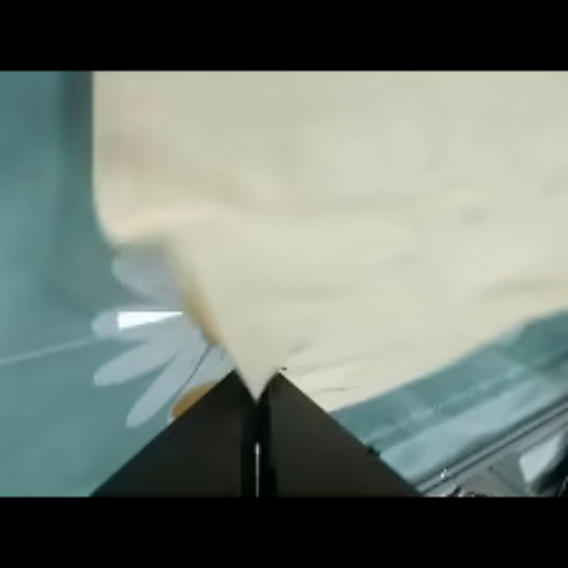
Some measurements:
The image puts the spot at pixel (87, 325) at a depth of 19.5 cm.
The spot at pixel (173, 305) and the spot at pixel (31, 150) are 7.5 cm apart.
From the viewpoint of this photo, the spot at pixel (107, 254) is 18.6 cm away.
